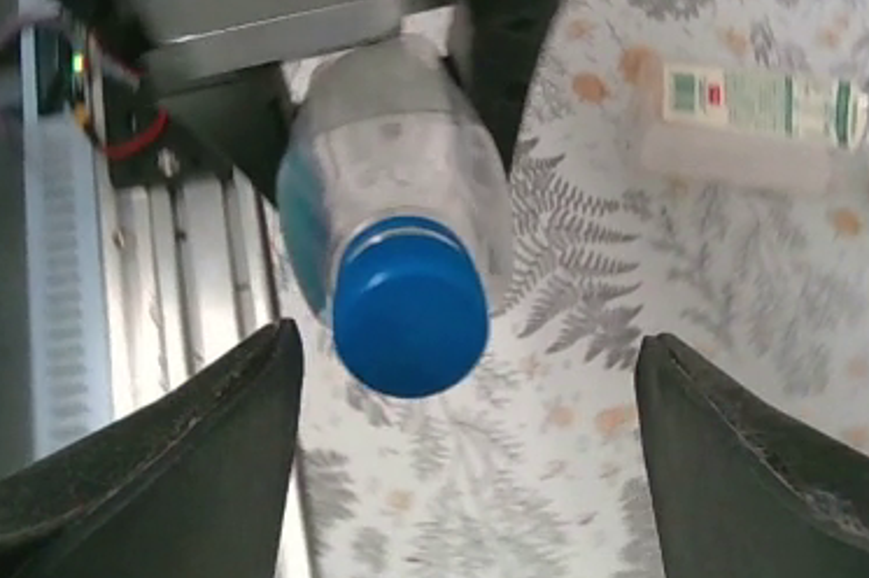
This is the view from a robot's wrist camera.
How deep is the blue cap near <408, 306> relative to the fingertips, in the gripper's pointing direction?
(A) 2.0 cm
(B) 4.2 cm
A

How much do the fingers need to go left or right to get in line with the blue cap near <408, 306>?
1.2 cm left

